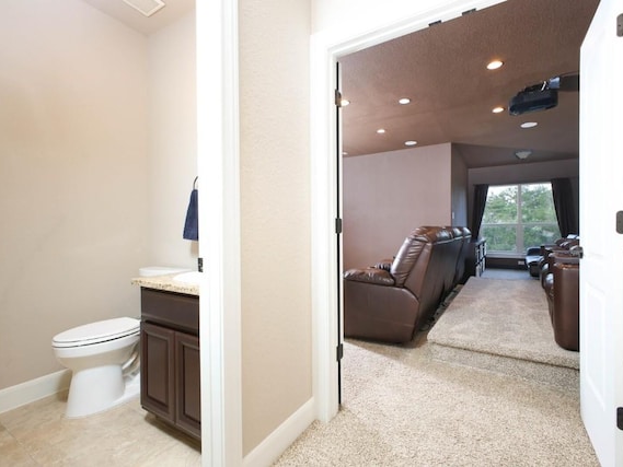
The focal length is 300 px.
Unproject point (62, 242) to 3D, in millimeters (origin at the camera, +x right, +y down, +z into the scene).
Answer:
(-1753, 62, 2151)

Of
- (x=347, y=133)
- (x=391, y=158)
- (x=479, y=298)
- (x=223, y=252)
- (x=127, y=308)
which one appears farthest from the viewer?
(x=391, y=158)

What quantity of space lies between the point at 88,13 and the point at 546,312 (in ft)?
15.7

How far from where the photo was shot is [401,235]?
5.85 m

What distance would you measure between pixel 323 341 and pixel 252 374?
1.59 feet

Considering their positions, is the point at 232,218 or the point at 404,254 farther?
the point at 404,254

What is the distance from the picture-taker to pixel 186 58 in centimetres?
235

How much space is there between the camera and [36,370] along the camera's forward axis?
2012mm

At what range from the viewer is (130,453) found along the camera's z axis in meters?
1.49

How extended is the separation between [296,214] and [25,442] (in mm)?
1836

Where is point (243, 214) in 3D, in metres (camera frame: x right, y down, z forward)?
(-0.28, -0.08, 1.26)

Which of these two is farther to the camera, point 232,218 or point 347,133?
point 347,133

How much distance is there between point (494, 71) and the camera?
2.81 metres

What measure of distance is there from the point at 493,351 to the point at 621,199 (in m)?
1.52

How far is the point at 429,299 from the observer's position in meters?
2.86

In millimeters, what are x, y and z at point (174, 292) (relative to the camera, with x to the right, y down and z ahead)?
(-682, 295, 1515)

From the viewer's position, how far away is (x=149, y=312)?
5.34 ft

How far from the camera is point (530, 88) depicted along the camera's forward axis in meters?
3.16

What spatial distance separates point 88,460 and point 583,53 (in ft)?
10.7

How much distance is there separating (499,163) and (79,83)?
25.9 ft

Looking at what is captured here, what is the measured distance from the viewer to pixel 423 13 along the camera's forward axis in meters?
1.40

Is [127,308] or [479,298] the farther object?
[479,298]

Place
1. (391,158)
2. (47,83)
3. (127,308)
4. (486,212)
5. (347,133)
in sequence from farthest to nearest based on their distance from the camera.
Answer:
(486,212) → (391,158) → (347,133) → (127,308) → (47,83)
